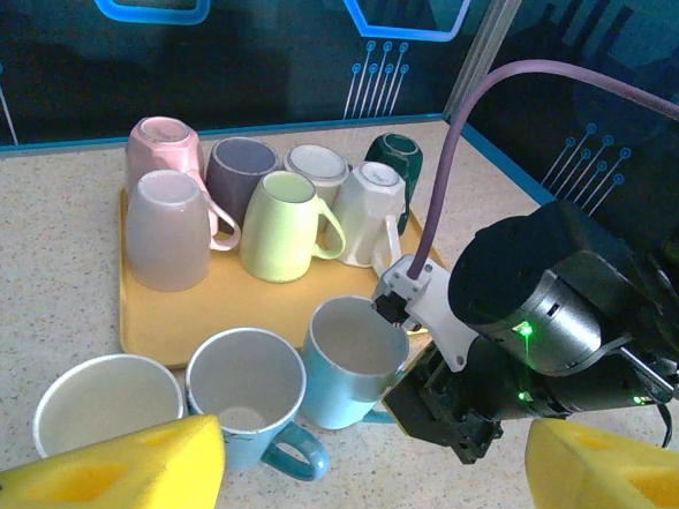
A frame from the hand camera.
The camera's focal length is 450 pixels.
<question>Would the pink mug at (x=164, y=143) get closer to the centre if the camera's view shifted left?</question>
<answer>yes</answer>
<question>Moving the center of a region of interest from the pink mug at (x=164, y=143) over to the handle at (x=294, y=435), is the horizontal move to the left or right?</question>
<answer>right</answer>
